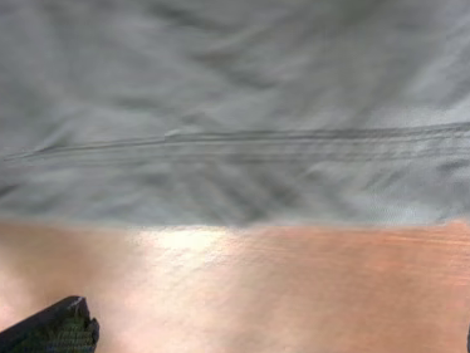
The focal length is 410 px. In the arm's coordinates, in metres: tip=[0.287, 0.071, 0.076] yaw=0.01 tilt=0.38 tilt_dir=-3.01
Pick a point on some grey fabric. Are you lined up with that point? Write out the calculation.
Grey fabric: at (150, 84)
Going straight down, the gripper lands at: (360, 164)
Offset right in the picture ≈ -0.100 m
Offset up in the picture ≈ 0.023 m
Picture right, in the arm's axes = (cos(yaw), sin(yaw)) = (cos(0.01), sin(0.01)) = (1.000, 0.010)
Picture up, in the arm's axes = (-sin(yaw), cos(yaw)) = (-0.010, 1.000)
Move = offset right × picture right + offset up × picture up = -0.100 × (1.000, 0.010) + 0.023 × (-0.010, 1.000) = (-0.100, 0.022) m
Goal = tip + move = (0.287, 0.071) + (-0.100, 0.022) = (0.187, 0.093) m
Length of the move = √((-0.100)² + 0.022²) = 0.102 m
Lined up (within 0.02 m)? 0.102 ≥ 0.02, so no
